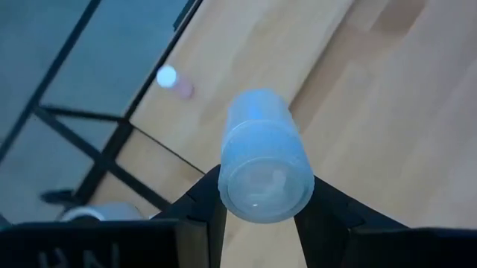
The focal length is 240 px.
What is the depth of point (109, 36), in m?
1.503
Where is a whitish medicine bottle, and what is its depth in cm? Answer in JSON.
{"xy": [265, 175], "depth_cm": 7.3}
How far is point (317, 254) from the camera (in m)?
0.075
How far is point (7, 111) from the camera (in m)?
1.603
